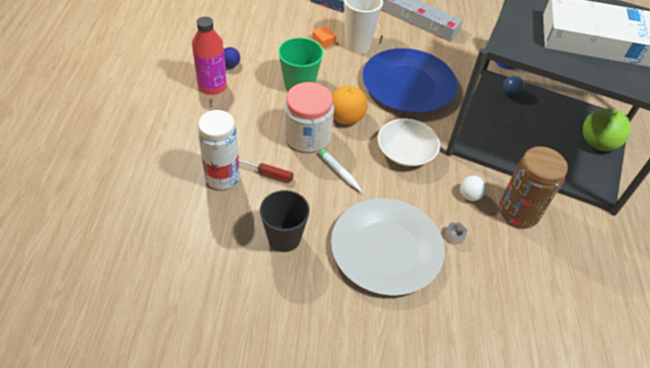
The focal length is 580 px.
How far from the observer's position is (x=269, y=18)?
4.313 feet

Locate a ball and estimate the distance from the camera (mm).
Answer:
(513, 86), 1149 mm

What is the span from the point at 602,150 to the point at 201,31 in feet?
2.540

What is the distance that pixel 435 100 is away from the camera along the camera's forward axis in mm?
1163

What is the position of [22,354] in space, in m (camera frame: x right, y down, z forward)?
(-0.418, 0.235, 0.805)

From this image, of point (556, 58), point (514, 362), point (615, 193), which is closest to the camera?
point (514, 362)

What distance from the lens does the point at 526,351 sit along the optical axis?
85.3 centimetres

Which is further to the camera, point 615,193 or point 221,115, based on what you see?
point 615,193

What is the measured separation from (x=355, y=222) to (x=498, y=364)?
1.011 ft

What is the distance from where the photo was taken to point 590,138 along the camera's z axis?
1073mm

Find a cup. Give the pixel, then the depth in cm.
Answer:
[284, 217], 94.9 cm

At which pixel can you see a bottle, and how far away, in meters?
(209, 58), 1.077 meters

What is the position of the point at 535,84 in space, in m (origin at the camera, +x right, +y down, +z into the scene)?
(0.449, -0.211, 1.229)

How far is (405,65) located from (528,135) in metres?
0.297

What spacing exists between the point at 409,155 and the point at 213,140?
0.373 meters

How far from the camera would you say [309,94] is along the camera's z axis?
1020mm

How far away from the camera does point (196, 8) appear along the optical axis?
1321 millimetres

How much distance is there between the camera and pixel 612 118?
3.447 feet

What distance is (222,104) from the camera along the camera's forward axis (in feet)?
3.721
